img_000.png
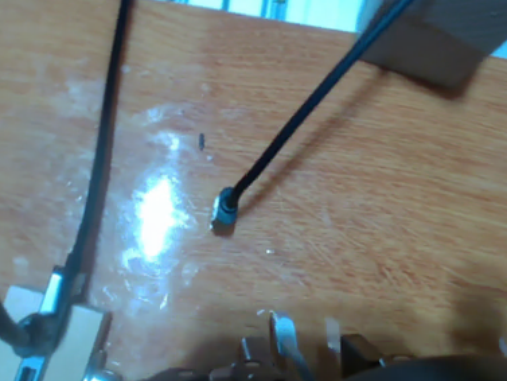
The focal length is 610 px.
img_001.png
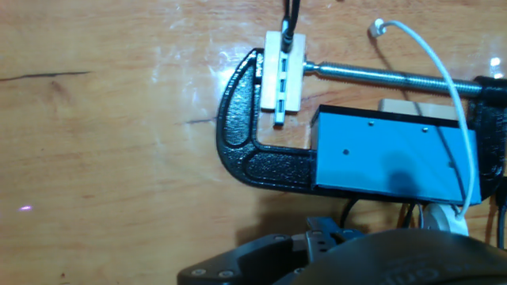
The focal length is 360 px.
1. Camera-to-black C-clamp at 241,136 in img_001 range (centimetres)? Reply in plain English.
The z-distance from the camera to the black C-clamp at 241,136 in img_001 is 36.2 cm.
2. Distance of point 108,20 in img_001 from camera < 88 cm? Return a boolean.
True
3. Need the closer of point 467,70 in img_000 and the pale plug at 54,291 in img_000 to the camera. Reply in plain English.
Measured from the camera, the closer of point 467,70 in img_000 and the pale plug at 54,291 in img_000 is the pale plug at 54,291 in img_000.
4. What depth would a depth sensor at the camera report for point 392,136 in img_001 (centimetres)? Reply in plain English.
Relative to the camera, point 392,136 in img_001 sits at a depth of 33.0 cm.
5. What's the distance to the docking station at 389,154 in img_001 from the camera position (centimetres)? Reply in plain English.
The docking station at 389,154 in img_001 appears at a camera distance of 32.4 cm.
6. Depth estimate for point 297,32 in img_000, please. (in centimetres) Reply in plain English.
From where the picture was taken, point 297,32 in img_000 is about 28.7 cm away.
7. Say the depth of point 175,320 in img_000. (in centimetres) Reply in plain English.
The range from the camera to point 175,320 in img_000 is 26.0 cm.
